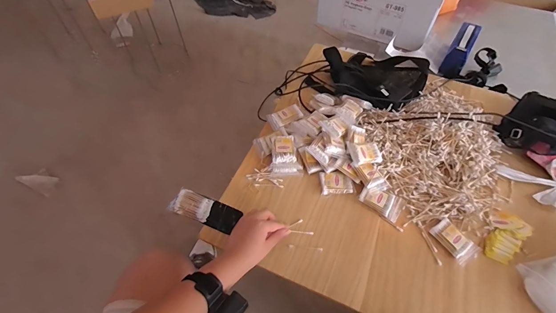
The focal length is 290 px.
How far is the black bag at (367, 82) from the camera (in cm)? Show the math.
Endpoints: (307, 76), (421, 91)
True size ≈ 36.1 cm
Apparent size = √((421 - 307)² + (91 - 76)²) = 115 px
Depth = focal length × true size / apparent size = 290 × 36.1 / 115 = 91.0 cm
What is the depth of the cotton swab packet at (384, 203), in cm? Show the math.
Endpoints: (362, 190), (401, 212)
True size ≈ 10.7 cm
Apparent size = √((401 - 362)² + (212 - 190)²) = 45 px
Depth = focal length × true size / apparent size = 290 × 10.7 / 45 = 69.0 cm
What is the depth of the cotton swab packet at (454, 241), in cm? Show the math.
Endpoints: (439, 221), (474, 257)
True size ≈ 11.0 cm
Apparent size = √((474 - 439)² + (257 - 221)²) = 50 px
Depth = focal length × true size / apparent size = 290 × 11.0 / 50 = 63.8 cm
